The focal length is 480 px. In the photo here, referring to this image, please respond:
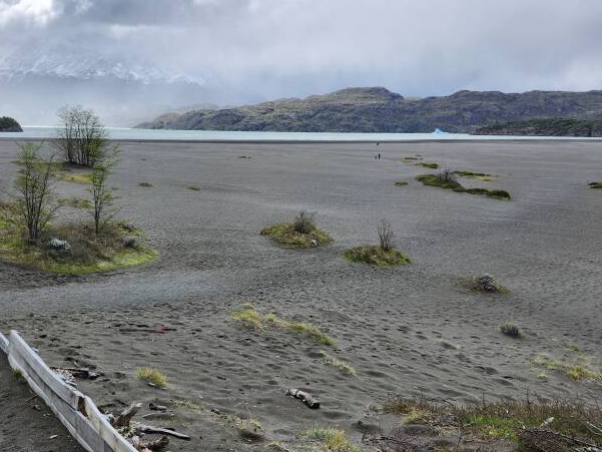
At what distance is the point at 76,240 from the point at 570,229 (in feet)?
106

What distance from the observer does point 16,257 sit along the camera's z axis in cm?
1932

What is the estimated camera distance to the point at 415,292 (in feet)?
67.3

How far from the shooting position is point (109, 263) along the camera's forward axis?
68.4ft

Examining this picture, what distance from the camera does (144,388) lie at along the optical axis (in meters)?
8.62

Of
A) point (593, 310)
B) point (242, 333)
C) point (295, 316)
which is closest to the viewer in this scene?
point (242, 333)

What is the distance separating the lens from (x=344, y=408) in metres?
9.35

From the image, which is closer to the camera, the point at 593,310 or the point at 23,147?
the point at 593,310

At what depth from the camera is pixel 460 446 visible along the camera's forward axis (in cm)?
765

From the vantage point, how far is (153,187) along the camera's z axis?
158 ft

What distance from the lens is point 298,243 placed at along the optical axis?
2676cm

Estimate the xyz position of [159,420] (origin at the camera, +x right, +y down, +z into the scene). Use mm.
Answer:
(-2177, 2979, 7363)

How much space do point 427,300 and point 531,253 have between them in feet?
39.2

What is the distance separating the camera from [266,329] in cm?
1415

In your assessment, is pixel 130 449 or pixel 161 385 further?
pixel 161 385

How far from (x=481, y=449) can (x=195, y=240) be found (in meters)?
21.3

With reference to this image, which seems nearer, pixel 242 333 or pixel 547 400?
pixel 547 400

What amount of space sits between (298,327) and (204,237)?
48.0ft

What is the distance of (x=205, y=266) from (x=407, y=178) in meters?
46.4

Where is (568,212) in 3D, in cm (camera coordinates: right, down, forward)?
(2207, -114, 4144)

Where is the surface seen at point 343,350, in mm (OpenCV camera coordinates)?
(1115, 3363, 13314)

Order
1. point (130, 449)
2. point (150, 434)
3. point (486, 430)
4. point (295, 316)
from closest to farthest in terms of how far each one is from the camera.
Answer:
point (130, 449) < point (150, 434) < point (486, 430) < point (295, 316)

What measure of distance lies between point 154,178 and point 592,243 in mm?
44481
